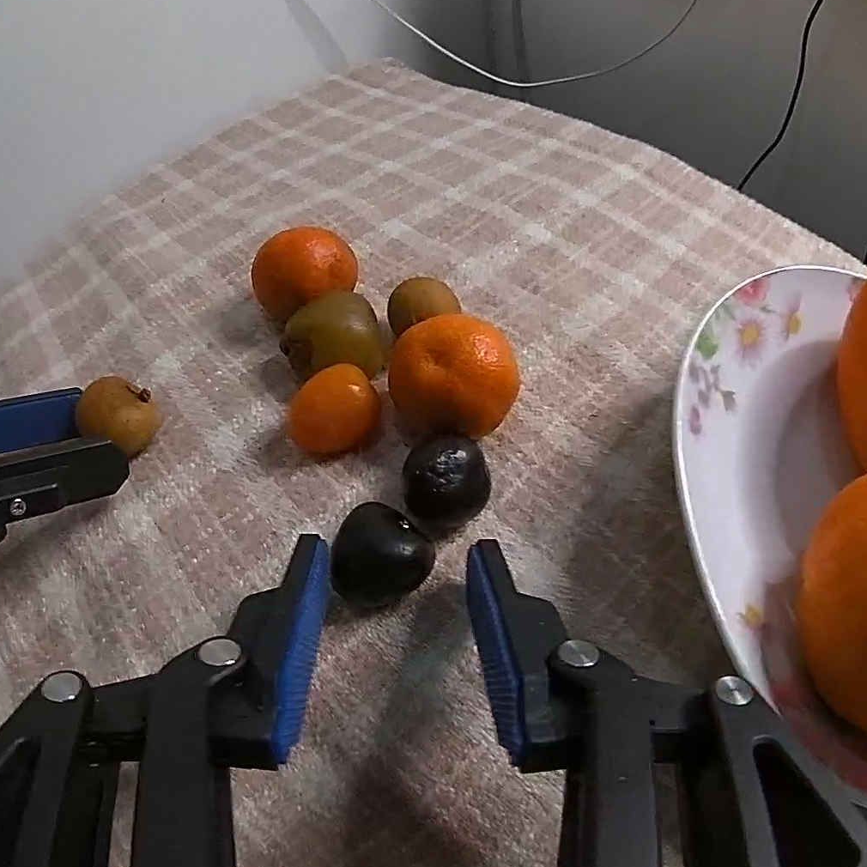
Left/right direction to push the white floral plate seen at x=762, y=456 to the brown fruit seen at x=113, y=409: left.
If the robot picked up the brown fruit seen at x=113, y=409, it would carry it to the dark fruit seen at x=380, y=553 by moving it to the right in the frame.
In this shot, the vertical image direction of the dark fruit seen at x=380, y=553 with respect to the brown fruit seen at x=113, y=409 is down.
